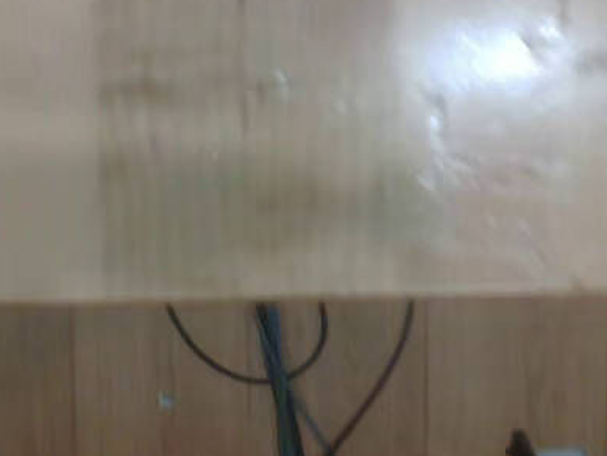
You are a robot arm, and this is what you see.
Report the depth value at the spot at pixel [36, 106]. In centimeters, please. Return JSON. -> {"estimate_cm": 27.5}
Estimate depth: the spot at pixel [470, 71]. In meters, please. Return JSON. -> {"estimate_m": 0.276}
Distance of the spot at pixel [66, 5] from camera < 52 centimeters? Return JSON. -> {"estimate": true}
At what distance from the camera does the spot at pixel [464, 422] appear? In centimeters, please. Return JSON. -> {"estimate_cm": 97.4}
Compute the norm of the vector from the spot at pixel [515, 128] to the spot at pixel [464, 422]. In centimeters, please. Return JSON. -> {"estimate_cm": 73.7}
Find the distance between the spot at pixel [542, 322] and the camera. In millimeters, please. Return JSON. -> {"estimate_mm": 963}
